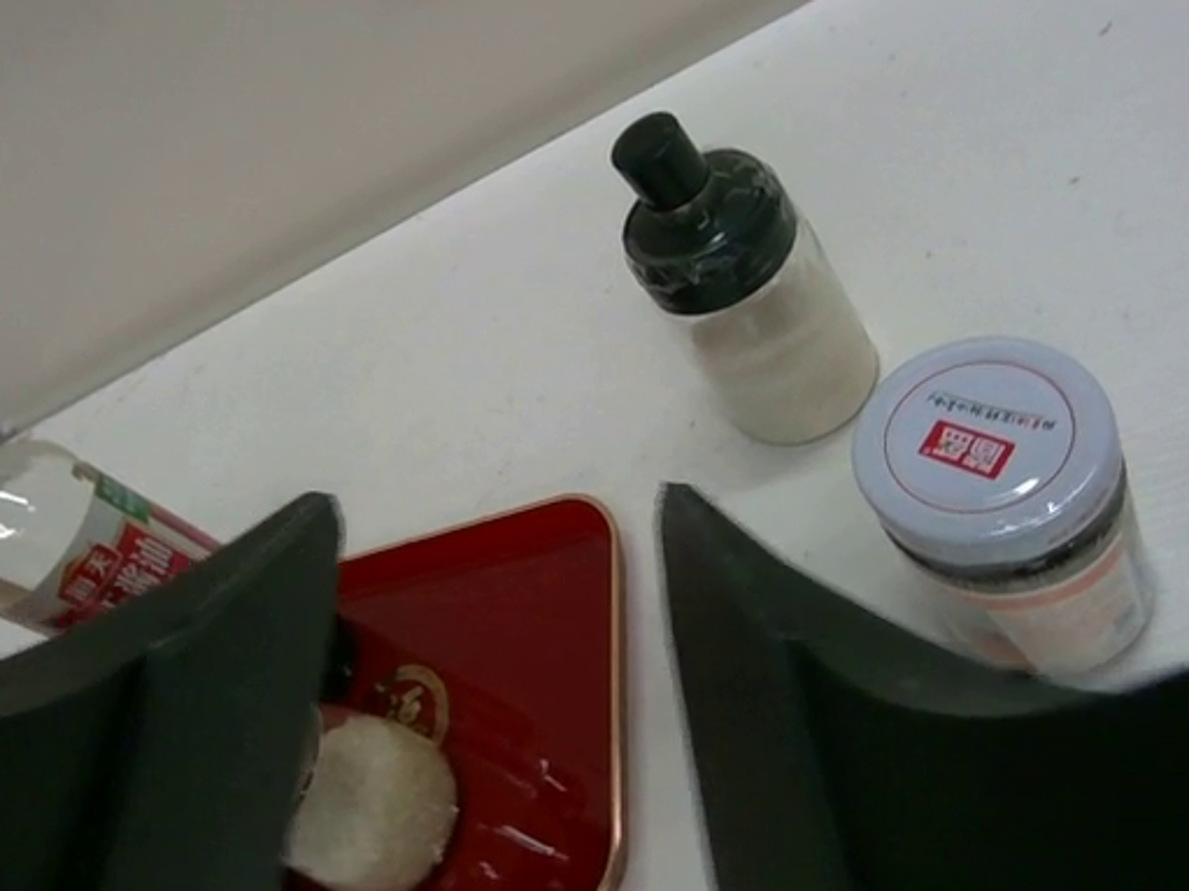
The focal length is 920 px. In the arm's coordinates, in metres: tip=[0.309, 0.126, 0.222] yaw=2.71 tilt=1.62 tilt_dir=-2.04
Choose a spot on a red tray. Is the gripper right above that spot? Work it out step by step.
Red tray: at (489, 619)
Going straight down, the gripper lands at: (891, 840)
Offset right in the image ≈ -0.143 m
Offset up in the image ≈ 0.116 m
Image right, in the arm's axes = (cos(yaw), sin(yaw)) = (cos(2.71), sin(2.71)) = (-0.908, 0.418)
Image up, in the arm's axes = (-sin(yaw), cos(yaw)) = (-0.418, -0.908)
Move = offset right × image right + offset up × image up = -0.143 × (-0.908, 0.418) + 0.116 × (-0.418, -0.908) = (0.081, -0.165) m
New position = tip + move = (0.309, 0.126) + (0.081, -0.165) = (0.390, -0.039) m
Length of the move = √(0.081² + (-0.165)²) = 0.184 m
Lined up (within 0.02 m)? 0.184 ≥ 0.02, so no
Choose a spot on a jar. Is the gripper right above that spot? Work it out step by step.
Jar: at (992, 473)
Going straight down, the gripper lands at: (891, 840)
Offset right in the image ≈ 0.068 m
Offset up in the image ≈ 0.048 m
Image right, in the arm's axes = (cos(yaw), sin(yaw)) = (cos(2.71), sin(2.71)) = (-0.908, 0.418)
Image up, in the arm's axes = (-sin(yaw), cos(yaw)) = (-0.418, -0.908)
Move = offset right × image right + offset up × image up = 0.068 × (-0.908, 0.418) + 0.048 × (-0.418, -0.908) = (-0.082, -0.015) m
New position = tip + move = (0.309, 0.126) + (-0.082, -0.015) = (0.227, 0.111) m
Length of the move = √((-0.082)² + (-0.015)²) = 0.083 m
Lined up (within 0.02 m)? 0.083 ≥ 0.02, so no
